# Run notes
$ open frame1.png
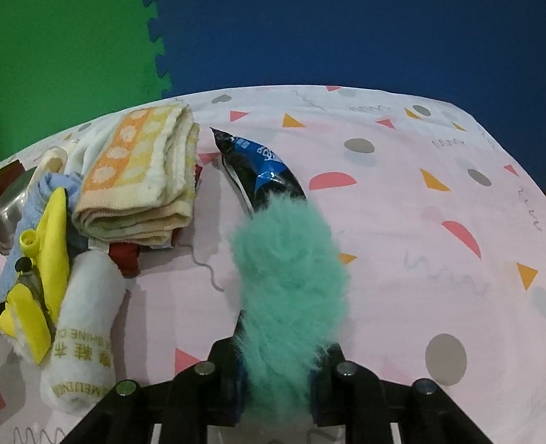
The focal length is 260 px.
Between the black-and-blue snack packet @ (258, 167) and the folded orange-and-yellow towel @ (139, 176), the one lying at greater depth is the black-and-blue snack packet.
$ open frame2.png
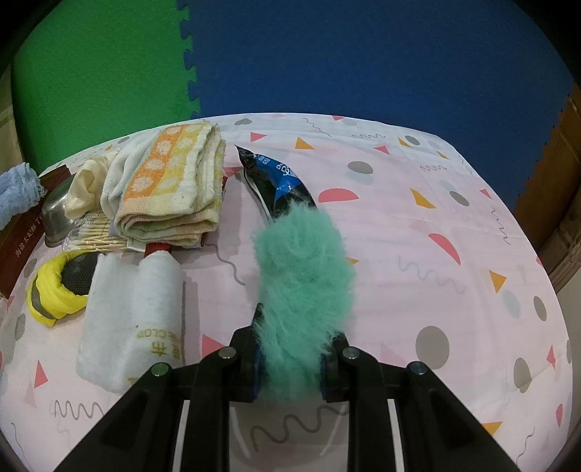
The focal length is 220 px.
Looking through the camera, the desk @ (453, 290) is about 13cm away.
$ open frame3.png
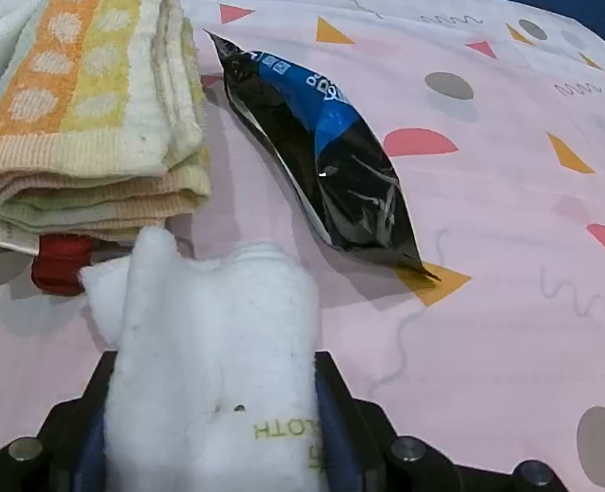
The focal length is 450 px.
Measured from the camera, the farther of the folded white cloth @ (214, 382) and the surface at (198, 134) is the surface at (198, 134).
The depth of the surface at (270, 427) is 9cm.
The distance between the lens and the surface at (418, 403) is 13cm.
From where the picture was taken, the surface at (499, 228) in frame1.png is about 16cm away.
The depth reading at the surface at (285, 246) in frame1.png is 10cm.
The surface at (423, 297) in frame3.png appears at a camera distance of 15cm.
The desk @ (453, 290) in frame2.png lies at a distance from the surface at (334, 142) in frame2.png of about 25cm.
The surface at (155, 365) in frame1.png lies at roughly 11cm from the camera.
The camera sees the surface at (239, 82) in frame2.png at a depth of 33cm.
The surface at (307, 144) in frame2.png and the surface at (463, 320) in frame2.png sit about 27cm from each other.
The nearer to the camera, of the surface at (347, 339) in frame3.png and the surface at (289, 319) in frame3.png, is the surface at (289, 319) in frame3.png.
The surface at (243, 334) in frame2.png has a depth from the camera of 9cm.
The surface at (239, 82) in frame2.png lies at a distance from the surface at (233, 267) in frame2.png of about 39cm.
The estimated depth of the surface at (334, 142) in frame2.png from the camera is 29cm.
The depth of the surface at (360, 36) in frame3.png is 28cm.
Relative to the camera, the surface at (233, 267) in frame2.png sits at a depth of 15cm.
